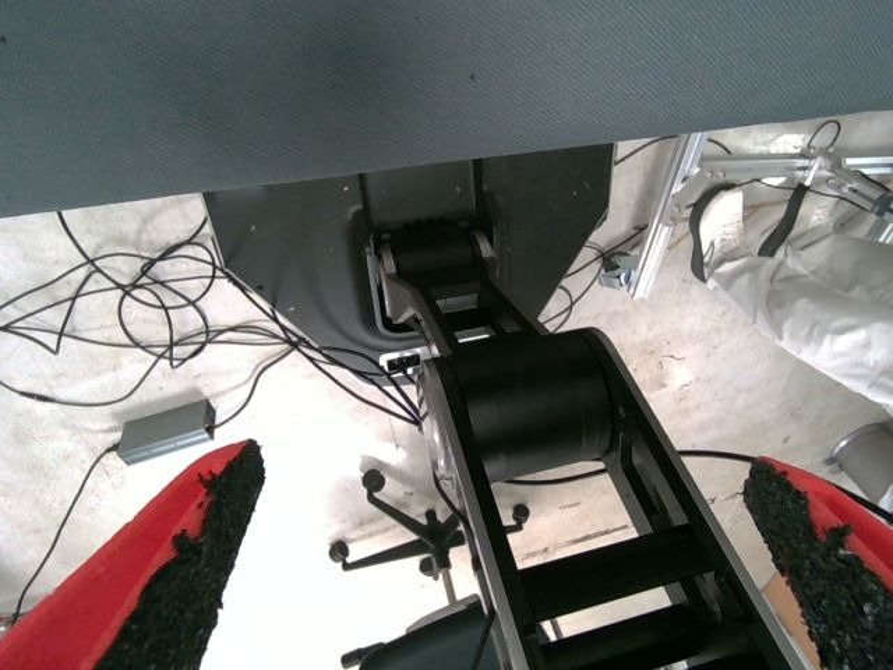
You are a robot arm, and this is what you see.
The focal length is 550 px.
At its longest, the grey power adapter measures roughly 221 mm.
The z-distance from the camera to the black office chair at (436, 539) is 1732 mm.
